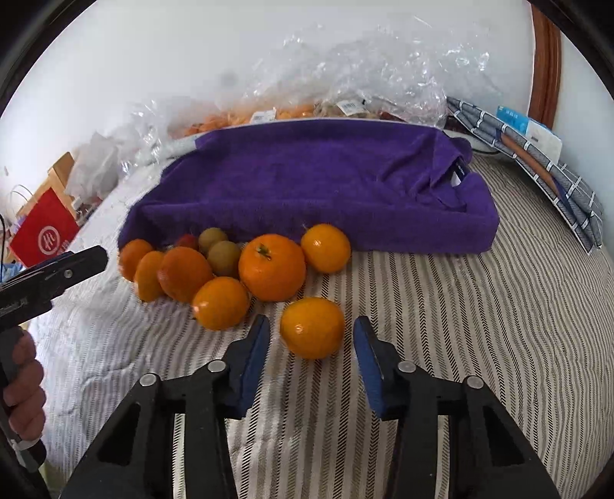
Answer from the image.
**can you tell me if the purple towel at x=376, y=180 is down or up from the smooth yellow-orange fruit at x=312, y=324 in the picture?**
up

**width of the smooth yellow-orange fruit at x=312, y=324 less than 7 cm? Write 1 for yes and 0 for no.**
1

